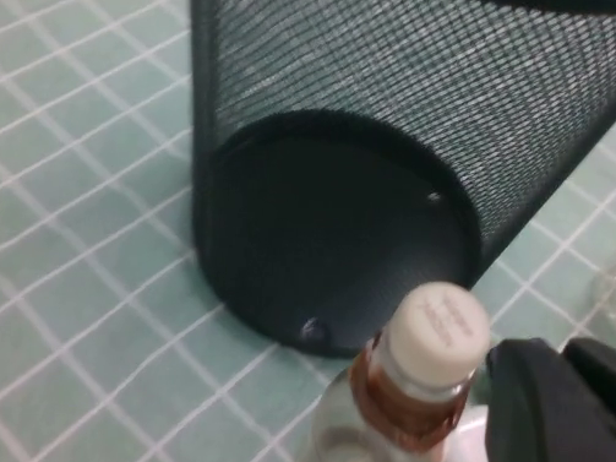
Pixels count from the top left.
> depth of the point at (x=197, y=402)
roughly 38.9 cm
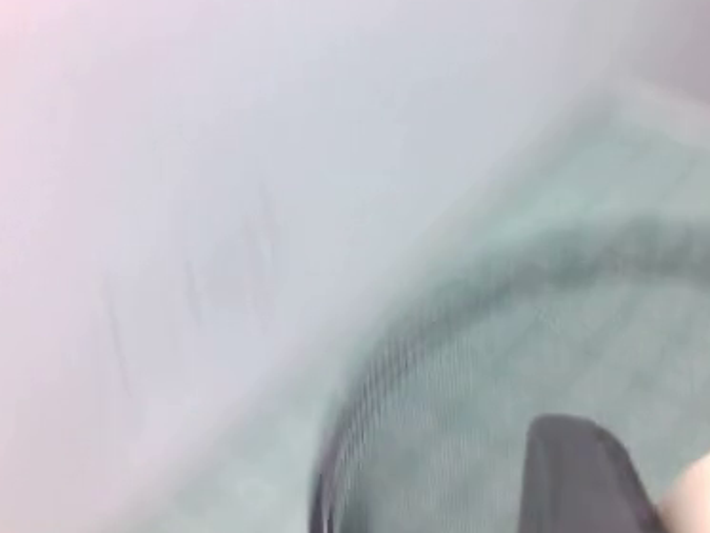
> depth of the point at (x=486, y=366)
roughly 72.8 cm
